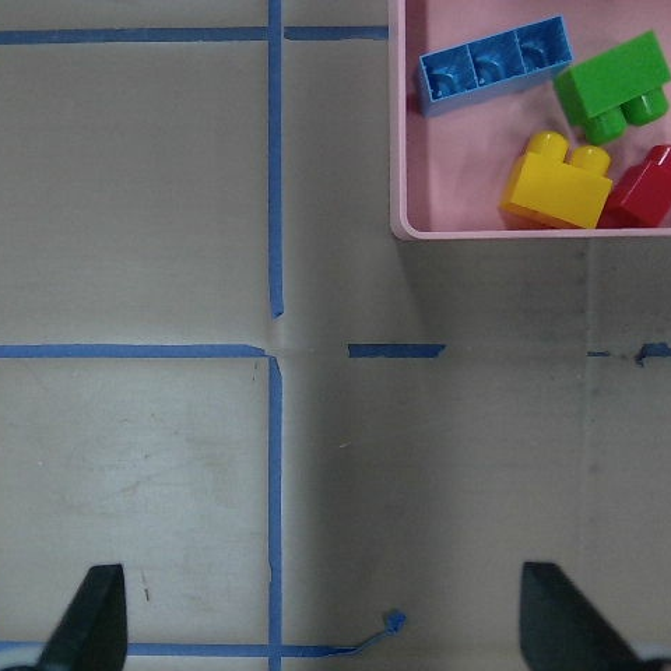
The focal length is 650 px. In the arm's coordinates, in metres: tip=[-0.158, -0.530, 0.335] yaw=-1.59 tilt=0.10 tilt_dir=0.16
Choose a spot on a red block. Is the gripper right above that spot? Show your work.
Red block: at (650, 188)
Going straight down, the gripper lands at: (304, 406)
Gap right in the image ≈ 0.246 m
Gap up in the image ≈ 0.153 m
Image right, in the arm's axes = (cos(yaw), sin(yaw)) = (cos(-1.59), sin(-1.59)) = (-0.019, -1.000)
Image up, in the arm's axes = (-sin(yaw), cos(yaw)) = (1.000, -0.019)
Move = gap right * image right + gap up * image up = 0.246 * (-0.019, -1.000) + 0.153 * (1.000, -0.019) = (0.148, -0.249) m
New position = tip + move = (-0.158, -0.530) + (0.148, -0.249) = (-0.010, -0.779) m
Length of the move = sqrt(0.148^2 + (-0.249)^2) = 0.290 m
Lined up (within 0.02 m)? 0.290 >= 0.02, so no
